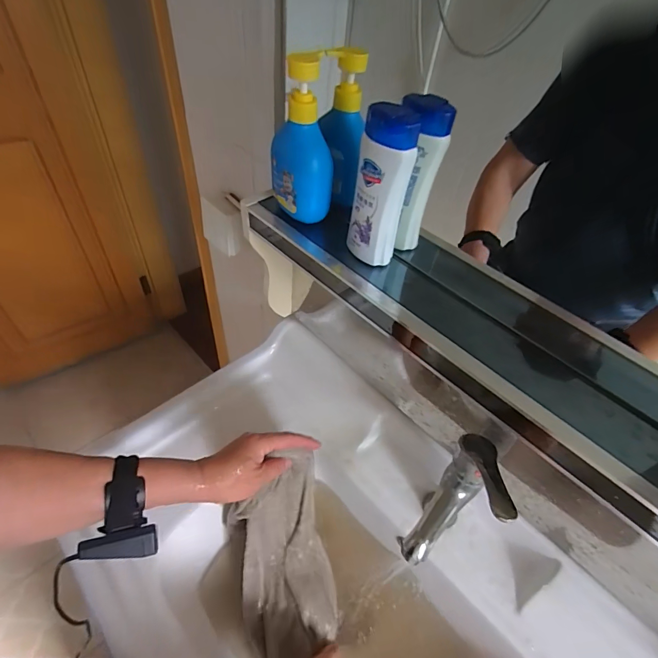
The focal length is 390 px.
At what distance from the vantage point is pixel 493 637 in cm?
51.2

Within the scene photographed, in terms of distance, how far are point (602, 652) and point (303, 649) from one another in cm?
36.7

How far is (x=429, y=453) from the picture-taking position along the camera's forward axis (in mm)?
609

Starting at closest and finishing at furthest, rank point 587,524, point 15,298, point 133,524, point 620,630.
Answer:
1. point 133,524
2. point 620,630
3. point 587,524
4. point 15,298

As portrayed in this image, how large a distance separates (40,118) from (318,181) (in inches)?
41.13

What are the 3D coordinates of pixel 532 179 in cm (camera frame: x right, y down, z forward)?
(40.7, -29.8, 78.2)

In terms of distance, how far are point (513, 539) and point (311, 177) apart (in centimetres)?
53.8

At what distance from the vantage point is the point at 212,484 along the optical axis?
1.411ft

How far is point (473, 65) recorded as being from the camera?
1468 mm

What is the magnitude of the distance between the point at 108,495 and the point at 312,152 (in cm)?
41.3

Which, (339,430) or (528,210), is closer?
(339,430)

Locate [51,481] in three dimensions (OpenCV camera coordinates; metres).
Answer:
(-0.254, 0.140, 0.358)

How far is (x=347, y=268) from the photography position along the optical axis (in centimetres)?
44.8

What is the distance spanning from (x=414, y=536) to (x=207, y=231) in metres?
0.63

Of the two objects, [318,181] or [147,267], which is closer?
[318,181]

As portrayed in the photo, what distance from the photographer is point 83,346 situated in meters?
1.57

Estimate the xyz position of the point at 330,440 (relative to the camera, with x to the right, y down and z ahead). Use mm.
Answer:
(2, 188, 662)

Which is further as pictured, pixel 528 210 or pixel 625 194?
pixel 528 210

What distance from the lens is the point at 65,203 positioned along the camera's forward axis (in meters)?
1.25

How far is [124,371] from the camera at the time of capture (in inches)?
67.31

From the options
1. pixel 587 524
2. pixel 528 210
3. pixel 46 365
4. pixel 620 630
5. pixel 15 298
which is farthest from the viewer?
pixel 46 365

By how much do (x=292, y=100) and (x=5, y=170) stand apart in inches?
43.44

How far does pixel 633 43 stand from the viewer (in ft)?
1.91
